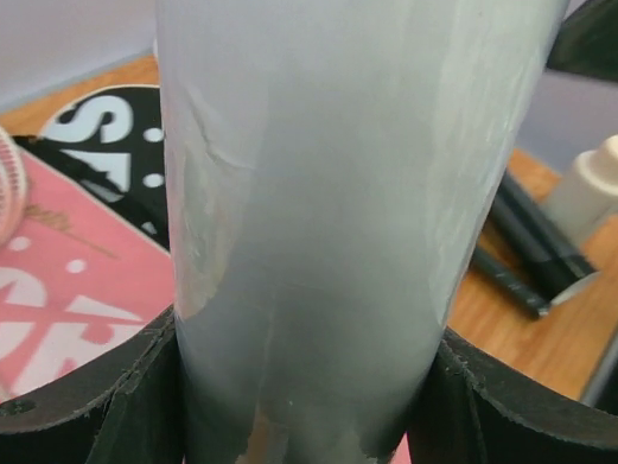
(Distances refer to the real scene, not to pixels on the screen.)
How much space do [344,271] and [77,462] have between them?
0.140 ft

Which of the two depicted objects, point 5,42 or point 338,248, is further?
point 5,42

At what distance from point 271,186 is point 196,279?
0.025 meters

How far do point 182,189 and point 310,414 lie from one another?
47 mm

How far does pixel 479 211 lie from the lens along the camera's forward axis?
0.079 meters

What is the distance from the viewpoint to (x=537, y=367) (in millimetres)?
538

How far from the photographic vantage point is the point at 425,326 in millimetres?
88

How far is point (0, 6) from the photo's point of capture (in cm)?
57.4

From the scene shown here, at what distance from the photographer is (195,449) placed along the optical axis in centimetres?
11.3

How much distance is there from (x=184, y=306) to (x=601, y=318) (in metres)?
0.626

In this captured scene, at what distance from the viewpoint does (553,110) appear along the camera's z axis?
0.775m

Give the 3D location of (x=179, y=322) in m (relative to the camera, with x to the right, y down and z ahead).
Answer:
(-0.025, 0.017, 0.098)

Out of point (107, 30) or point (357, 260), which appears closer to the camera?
point (357, 260)

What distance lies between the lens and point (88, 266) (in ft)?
1.592

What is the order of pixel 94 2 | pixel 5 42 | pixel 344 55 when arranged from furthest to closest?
pixel 94 2, pixel 5 42, pixel 344 55

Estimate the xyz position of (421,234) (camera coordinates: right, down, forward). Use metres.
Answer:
(0.016, 0.000, 0.073)

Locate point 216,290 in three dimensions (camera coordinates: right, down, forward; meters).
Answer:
(-0.015, 0.009, 0.082)

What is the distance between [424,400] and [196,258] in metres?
0.060

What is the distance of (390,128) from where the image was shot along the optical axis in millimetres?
63

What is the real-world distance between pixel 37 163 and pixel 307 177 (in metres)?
0.559

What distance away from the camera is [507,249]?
61.0 centimetres

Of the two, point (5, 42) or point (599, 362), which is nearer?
point (599, 362)

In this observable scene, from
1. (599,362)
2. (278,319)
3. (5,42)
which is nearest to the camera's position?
(278,319)
